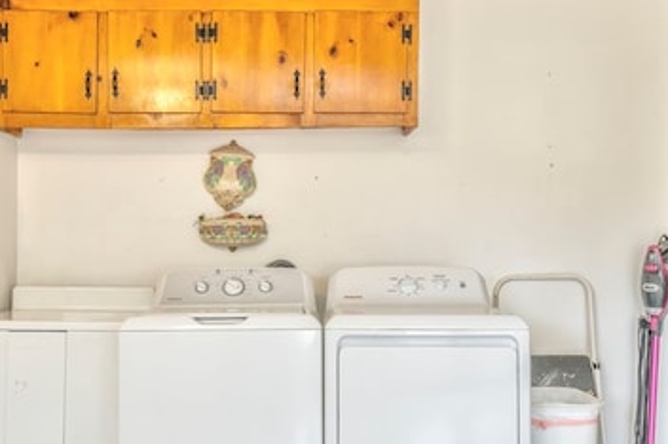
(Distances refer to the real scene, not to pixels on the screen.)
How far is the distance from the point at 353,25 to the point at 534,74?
90cm

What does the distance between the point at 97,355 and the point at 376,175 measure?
4.81 feet

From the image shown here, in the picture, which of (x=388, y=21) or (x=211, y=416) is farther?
(x=388, y=21)

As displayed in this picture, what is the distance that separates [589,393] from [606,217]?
805 millimetres

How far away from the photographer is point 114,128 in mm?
3045

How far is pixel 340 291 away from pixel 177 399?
34.8 inches

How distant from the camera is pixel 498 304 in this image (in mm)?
3283

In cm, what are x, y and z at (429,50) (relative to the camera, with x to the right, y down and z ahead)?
(44, -79, 333)

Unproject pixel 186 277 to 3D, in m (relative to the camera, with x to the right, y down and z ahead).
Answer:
(-0.60, 0.23, 2.93)

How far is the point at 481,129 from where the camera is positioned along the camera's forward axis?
10.9 ft

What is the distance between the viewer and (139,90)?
3014 mm

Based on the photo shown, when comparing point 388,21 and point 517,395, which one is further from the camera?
point 388,21

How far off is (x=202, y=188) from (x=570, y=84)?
69.1 inches

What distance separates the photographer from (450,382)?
234 cm

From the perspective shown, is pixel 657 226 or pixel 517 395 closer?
pixel 517 395

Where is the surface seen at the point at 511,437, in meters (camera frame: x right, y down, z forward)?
(0.57, 0.70, 2.33)

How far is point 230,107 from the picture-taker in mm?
3027

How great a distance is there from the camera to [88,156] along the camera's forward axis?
328 cm

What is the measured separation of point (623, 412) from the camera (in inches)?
130

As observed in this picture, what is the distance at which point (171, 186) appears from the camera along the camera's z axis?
3.29 metres

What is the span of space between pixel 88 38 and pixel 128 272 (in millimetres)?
1033
